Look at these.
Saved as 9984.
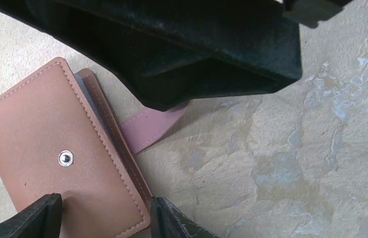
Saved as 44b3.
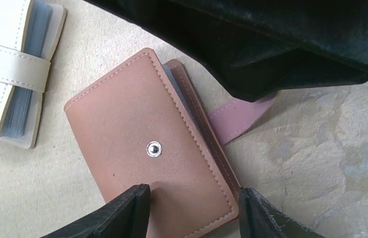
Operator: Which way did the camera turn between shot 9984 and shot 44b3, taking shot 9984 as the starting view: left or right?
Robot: Left
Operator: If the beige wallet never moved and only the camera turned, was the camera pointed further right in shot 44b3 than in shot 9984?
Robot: No
